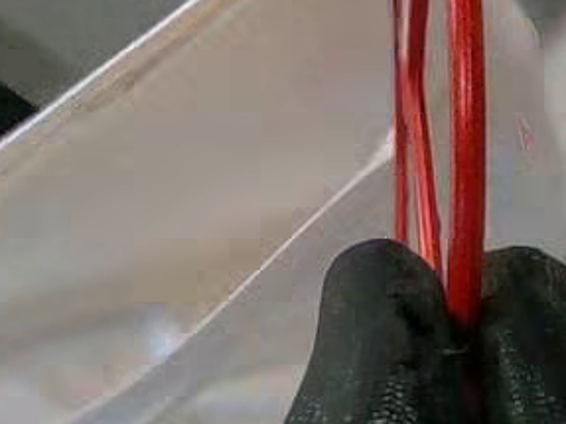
Prompt: What is the depth value of the surface at (537,330)? Answer in a sentence.
Response: It's 0.071 m away.

Prompt: How far from the camera would you say the surface at (456,332) is? Tell me briefly.
Response: Maybe 0.076 m.

Prompt: Which one is more distant from the lens: the surface at (160,40) or the surface at (456,314)? Tell me briefly.
Response: Farther: the surface at (160,40)

Prompt: What's the camera depth reading for the surface at (521,318)? Answer in a sentence.
Response: It's about 0.073 m away.

Prompt: camera to the surface at (407,314) distance pls
Answer in a sentence.
Response: It's about 0.072 m away.

Prompt: Check: the surface at (563,282) nearer than 0.061 m to camera?
Response: no

Prompt: Compute the norm of the vector from the surface at (563,282) to the surface at (456,314). Answer in a sentence.
Response: That's roughly 0.012 m.

